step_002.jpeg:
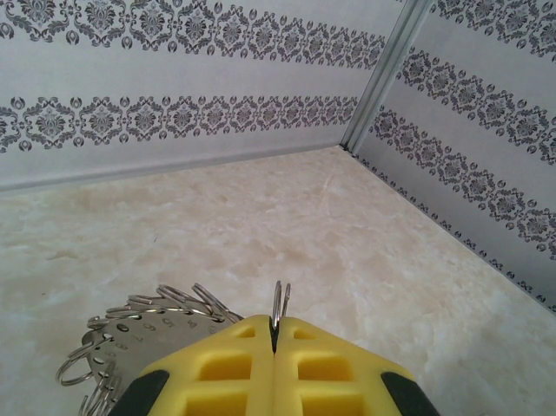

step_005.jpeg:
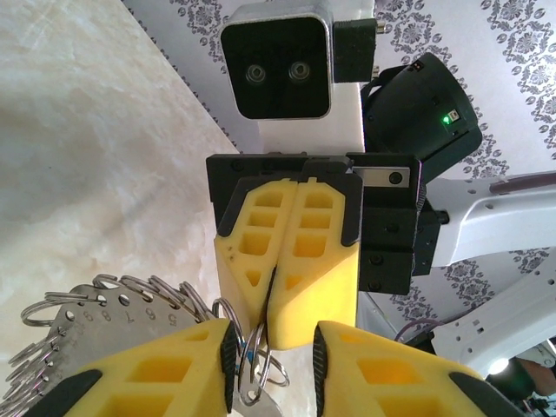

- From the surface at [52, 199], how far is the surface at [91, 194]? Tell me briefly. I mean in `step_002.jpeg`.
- The distance is about 0.045 m.
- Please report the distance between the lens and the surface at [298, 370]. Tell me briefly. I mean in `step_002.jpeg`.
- Roughly 0.068 m.
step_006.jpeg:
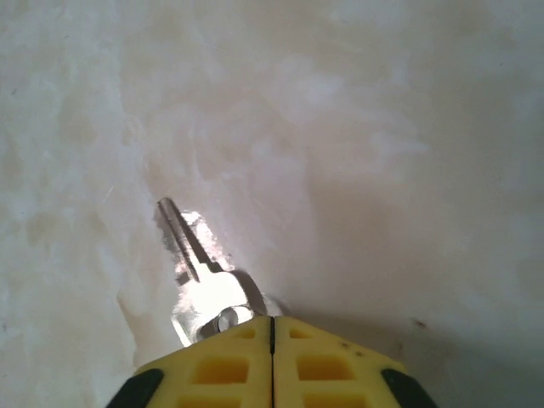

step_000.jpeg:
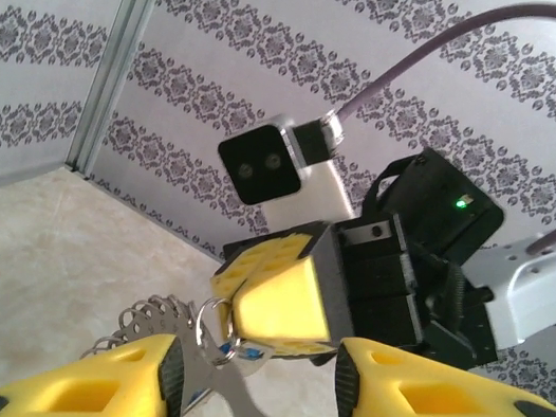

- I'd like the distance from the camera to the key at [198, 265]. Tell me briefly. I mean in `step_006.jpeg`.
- About 0.106 m.
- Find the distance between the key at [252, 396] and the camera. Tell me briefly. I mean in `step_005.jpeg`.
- Approximately 0.102 m.
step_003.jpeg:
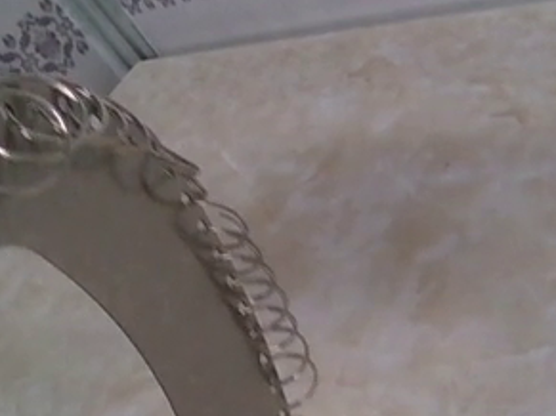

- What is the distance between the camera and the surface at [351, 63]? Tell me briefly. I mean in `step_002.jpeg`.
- That's 0.694 m.
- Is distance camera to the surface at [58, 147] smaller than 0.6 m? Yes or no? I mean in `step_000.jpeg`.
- No
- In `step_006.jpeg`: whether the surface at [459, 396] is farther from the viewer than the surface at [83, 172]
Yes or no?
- No
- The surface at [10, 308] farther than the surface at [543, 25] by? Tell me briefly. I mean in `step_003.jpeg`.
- by 0.136 m
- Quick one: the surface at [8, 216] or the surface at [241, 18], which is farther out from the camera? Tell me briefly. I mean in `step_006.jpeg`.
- The surface at [8, 216] is deeper.
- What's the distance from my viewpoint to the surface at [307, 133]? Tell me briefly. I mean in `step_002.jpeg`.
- About 0.753 m.
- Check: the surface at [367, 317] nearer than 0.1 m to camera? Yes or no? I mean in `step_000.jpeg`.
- No
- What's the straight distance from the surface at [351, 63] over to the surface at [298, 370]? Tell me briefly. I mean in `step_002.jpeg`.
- 0.726 m or so.
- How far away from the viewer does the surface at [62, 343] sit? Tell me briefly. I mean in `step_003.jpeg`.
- Somewhere near 0.552 m.
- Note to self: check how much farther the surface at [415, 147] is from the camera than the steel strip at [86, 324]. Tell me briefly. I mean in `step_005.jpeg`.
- 0.093 m more distance.
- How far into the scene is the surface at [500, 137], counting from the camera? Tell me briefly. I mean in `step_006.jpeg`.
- Maybe 0.084 m.
